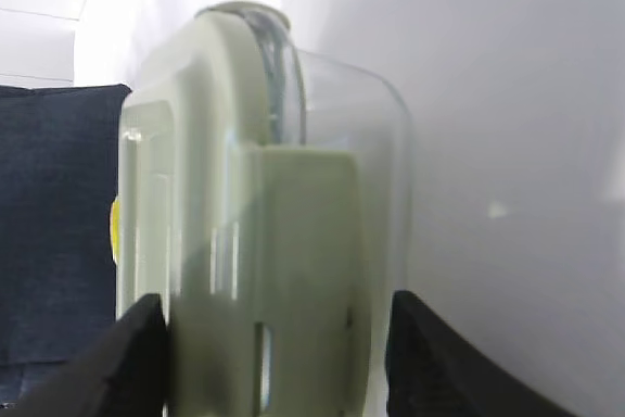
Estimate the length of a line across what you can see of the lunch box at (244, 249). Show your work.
Real span ≈ 8.4 cm
Opposite edges: (121, 248), (406, 251)
Span in the image = √((406 - 121)² + (251 - 248)²) = 285 px
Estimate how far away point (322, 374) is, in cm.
10.0
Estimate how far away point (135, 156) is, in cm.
14.9
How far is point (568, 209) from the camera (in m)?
0.100
